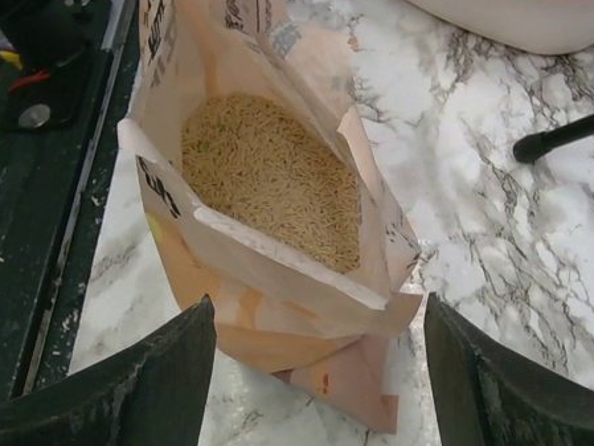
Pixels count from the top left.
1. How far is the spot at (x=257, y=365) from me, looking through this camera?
Approximately 10.7 inches.
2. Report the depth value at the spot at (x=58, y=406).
It's roughly 3.2 inches from the lens.
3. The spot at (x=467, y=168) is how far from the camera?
It's 14.9 inches away.
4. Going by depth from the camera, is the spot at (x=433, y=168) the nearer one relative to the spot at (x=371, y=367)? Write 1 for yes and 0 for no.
0
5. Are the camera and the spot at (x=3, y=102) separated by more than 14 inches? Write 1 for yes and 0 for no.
1
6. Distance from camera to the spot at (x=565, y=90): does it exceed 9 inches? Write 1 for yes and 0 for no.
1
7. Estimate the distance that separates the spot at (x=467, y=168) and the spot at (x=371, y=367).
Estimated: 6.8 inches.
